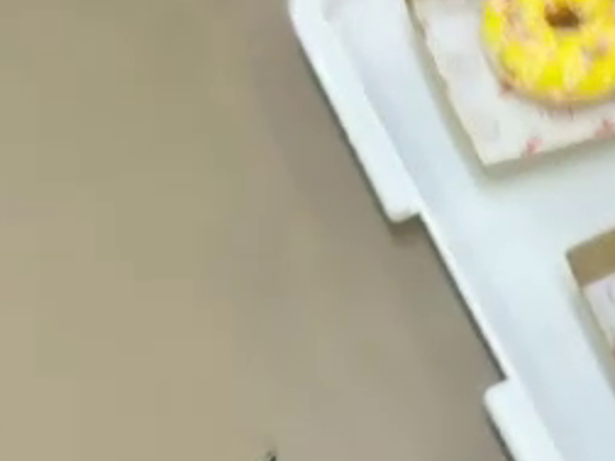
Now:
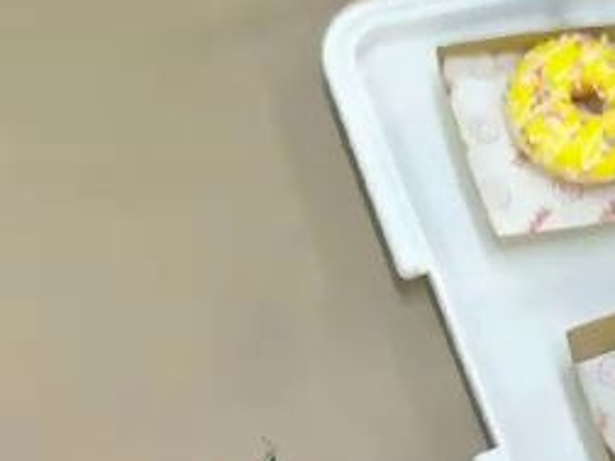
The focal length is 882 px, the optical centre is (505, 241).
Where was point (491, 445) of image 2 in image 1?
[502, 377]
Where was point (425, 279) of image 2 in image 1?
[418, 220]
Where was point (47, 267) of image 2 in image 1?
[46, 265]
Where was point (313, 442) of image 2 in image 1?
[323, 400]
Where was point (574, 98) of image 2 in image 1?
[549, 18]
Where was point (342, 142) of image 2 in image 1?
[322, 99]
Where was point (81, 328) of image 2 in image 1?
[84, 319]
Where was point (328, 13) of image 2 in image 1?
out of view
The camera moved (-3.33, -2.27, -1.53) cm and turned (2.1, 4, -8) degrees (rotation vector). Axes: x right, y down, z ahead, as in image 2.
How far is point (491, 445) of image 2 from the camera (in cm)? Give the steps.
In image 1: (502, 377)
Lens distortion: small
Without the rotation = (502, 377) rotated by (-2.1, -4, 8) degrees = (419, 405)
Shift in x = 419 − 491 = -72 px
Pixels from centre = 419 − 505 = -86 px
Depth = (focal length × move right − pixels from centre × move ahead) / shift = (882 × (-3.33) − (-86) × (-1.53)) / (-72) = (-2937.06 − 131.58) / (-72) = -3068.64 / (-72) = 42.6 cm
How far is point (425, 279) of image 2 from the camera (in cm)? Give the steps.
In image 1: (418, 220)
Lens distortion: small
Without the rotation = (418, 220) rotated by (-2.1, -4, 8) degrees = (357, 236)
Shift in x = 357 − 425 = -68 px
Pixels from centre = 357 − 505 = -148 px
Depth = (focal length × move right − pixels from centre × move ahead) / shift = (882 × (-3.33) − (-148) × (-1.53)) / (-68) = (-2937.06 − 226.44) / (-68) = -3163.5 / (-68) = 46.5 cm
